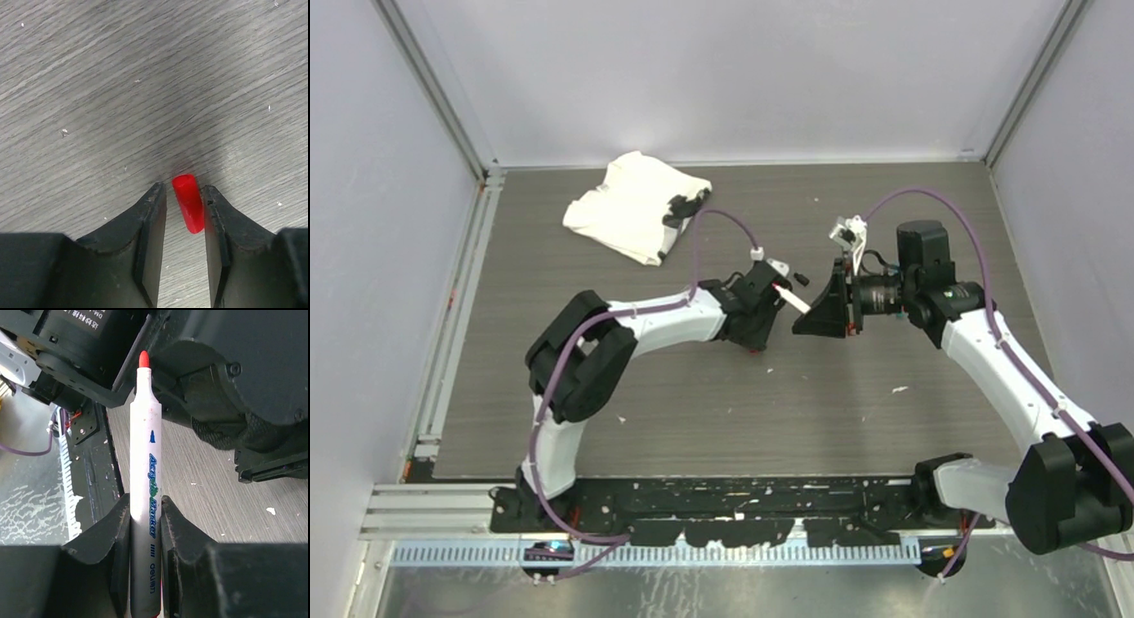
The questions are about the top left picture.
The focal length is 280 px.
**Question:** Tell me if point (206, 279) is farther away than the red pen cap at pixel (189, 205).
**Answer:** Yep

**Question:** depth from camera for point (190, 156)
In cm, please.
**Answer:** 14.3 centimeters

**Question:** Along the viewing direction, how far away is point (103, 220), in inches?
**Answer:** 6.3 inches

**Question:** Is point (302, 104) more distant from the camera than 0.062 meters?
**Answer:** Yep

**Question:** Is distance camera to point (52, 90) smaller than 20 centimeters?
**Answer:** Yep

